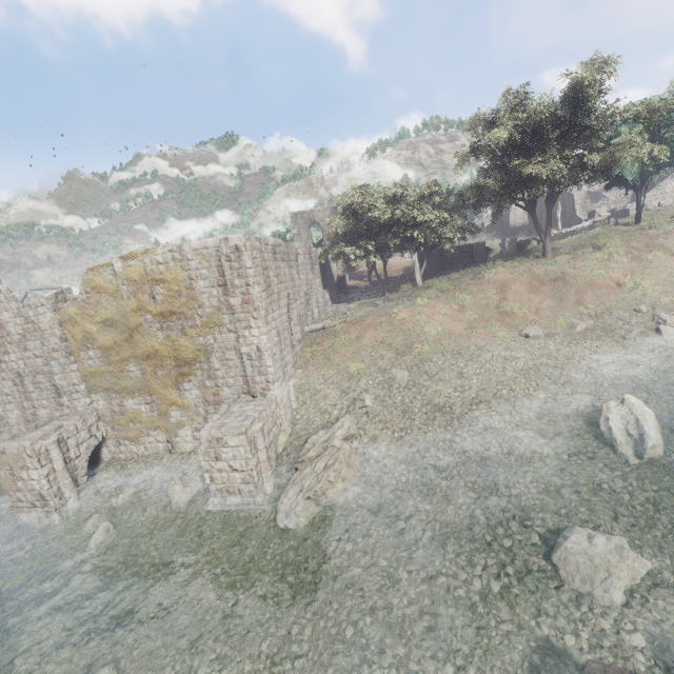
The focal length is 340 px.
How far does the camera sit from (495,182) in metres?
23.9

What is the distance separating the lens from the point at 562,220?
4506 cm

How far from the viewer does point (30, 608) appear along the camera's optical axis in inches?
431

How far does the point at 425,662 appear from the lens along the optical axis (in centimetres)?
718

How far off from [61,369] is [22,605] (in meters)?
9.30

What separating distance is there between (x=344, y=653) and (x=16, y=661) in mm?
9575

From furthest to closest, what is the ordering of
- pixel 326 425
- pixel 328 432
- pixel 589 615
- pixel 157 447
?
1. pixel 157 447
2. pixel 326 425
3. pixel 328 432
4. pixel 589 615

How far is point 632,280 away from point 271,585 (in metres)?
25.8

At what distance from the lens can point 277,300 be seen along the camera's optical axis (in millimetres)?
17562

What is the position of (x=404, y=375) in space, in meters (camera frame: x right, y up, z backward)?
(3.45, -1.95, -17.12)

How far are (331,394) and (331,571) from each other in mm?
8552

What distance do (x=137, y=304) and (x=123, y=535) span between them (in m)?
9.25

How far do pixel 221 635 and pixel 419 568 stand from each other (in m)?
5.45

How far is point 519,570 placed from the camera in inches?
335

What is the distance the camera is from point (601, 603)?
7.41 meters

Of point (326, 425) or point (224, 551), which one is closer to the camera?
point (224, 551)

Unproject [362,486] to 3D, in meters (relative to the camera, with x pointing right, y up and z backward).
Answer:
(0.93, -5.38, -12.17)

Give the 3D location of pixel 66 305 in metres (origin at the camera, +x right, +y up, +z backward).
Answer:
(-12.41, 1.43, -15.48)

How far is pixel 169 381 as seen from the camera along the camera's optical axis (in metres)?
15.6

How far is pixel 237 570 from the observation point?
34.0ft

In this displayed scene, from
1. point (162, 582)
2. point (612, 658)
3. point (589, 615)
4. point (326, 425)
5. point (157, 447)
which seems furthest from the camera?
point (157, 447)

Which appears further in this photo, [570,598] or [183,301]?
[183,301]
